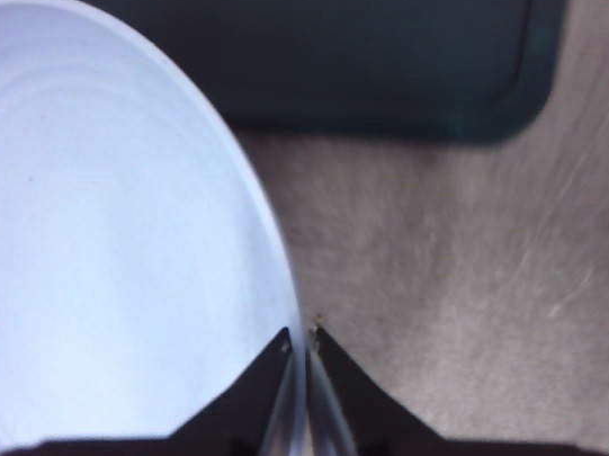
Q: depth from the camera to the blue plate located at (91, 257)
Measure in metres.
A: ~0.170 m
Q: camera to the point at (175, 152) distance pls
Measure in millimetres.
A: ~146 mm
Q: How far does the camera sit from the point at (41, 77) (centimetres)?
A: ~15.6 cm
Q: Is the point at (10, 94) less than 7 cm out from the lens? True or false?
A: False
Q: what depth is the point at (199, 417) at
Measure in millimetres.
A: ~85 mm
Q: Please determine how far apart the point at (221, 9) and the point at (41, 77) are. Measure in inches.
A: ~4.0 in
